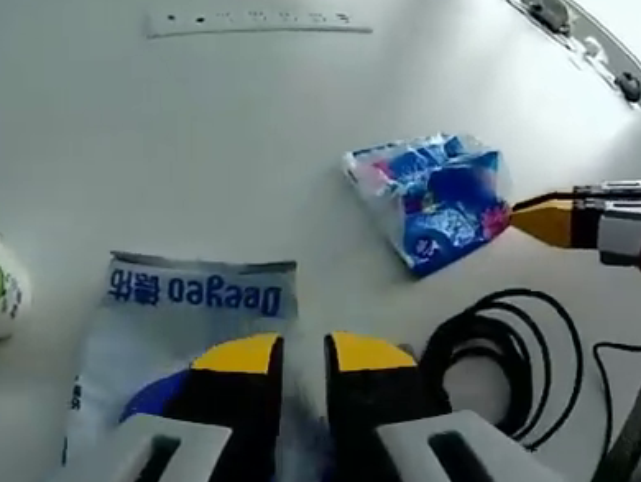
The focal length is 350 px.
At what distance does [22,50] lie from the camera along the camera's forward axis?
22.0 cm

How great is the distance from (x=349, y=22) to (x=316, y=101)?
0.201 m

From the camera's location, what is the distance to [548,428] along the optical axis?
0.634ft

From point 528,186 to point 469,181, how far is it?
11.5 centimetres

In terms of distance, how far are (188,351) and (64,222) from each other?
0.366 ft

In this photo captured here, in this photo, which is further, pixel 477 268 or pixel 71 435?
pixel 477 268

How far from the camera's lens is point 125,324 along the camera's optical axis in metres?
0.153

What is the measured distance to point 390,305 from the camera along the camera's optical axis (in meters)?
0.213

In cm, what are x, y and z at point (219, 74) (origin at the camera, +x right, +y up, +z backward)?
(-9.0, 14.5, -27.3)

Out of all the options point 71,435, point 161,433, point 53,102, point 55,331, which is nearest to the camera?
point 161,433

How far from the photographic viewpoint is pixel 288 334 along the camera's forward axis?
0.182 m

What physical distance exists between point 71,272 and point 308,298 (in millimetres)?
140

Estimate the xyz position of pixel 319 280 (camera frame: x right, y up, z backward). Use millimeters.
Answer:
(0, -24, -208)

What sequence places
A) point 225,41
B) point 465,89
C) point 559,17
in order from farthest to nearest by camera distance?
point 559,17, point 465,89, point 225,41

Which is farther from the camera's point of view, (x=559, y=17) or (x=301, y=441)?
(x=559, y=17)

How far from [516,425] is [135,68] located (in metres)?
0.406

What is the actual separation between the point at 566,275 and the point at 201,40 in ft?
1.418

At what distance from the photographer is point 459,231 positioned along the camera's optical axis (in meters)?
0.250

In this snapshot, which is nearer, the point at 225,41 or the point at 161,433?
the point at 161,433

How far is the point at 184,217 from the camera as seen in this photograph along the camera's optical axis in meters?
0.201

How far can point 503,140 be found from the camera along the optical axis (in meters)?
0.352

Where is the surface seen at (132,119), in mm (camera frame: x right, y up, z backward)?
(-143, 88, -223)

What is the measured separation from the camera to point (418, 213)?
9.47 inches
